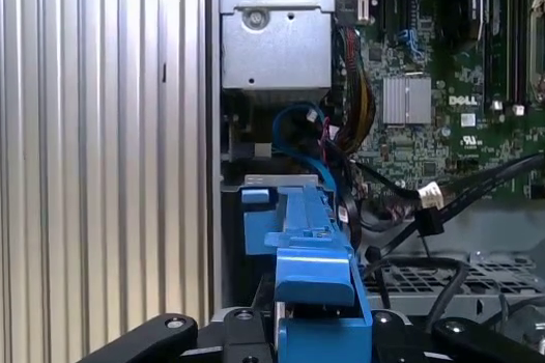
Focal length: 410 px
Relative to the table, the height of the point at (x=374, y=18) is 2.1 centimeters.
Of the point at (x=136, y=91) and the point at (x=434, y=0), the point at (x=434, y=0) is higher.
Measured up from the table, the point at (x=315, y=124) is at 9.2 centimeters.
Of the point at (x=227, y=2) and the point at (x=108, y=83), the point at (x=227, y=2) is higher.
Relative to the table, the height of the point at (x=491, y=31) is 2.9 centimeters.
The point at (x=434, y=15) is 2.0 centimeters above the table.
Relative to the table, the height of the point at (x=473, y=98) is 2.0 centimeters.
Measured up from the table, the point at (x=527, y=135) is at 1.7 centimeters.
